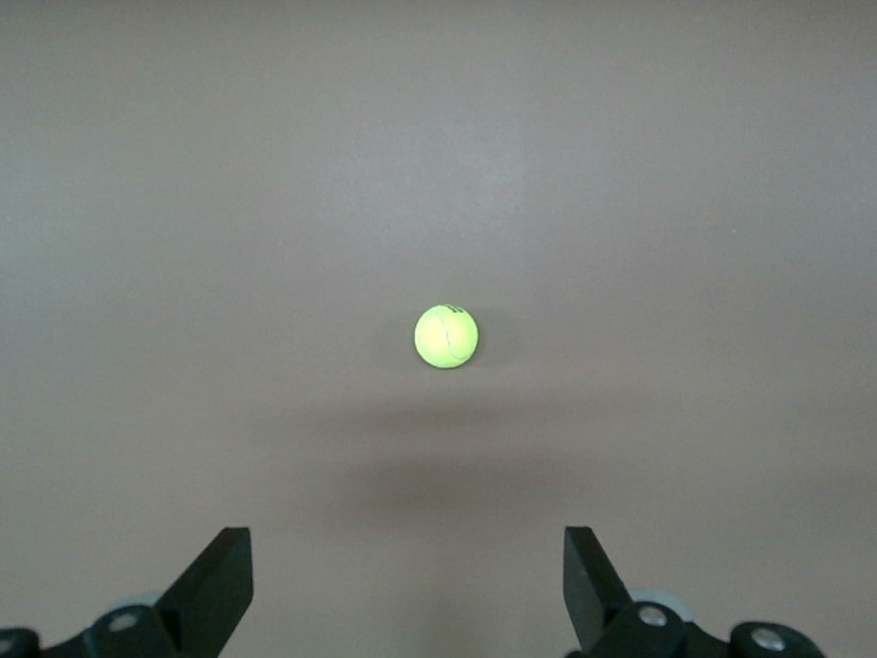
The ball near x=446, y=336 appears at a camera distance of 531 mm.
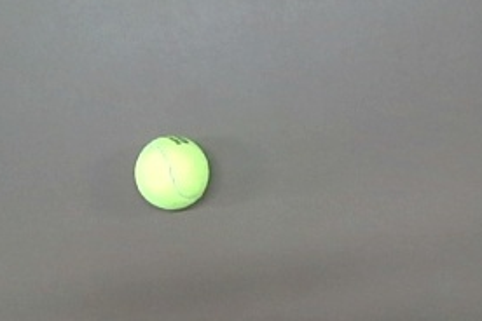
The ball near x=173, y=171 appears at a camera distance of 584 mm.
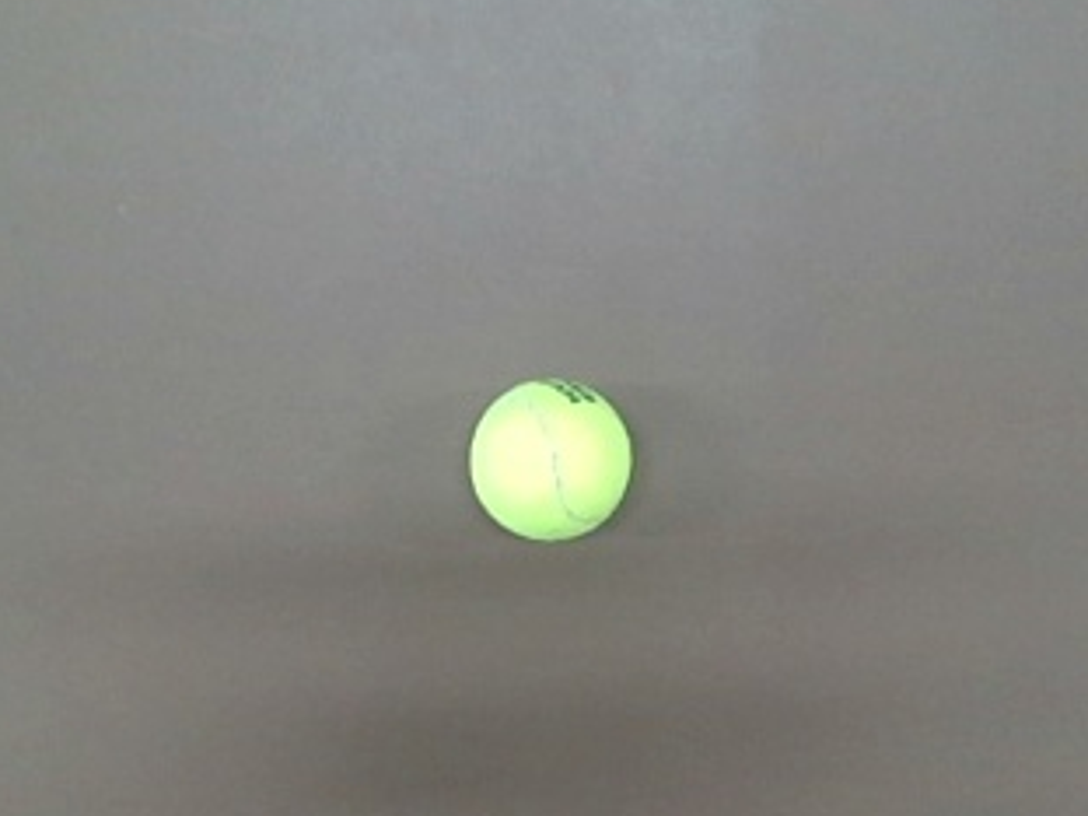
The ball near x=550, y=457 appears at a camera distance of 532 mm.
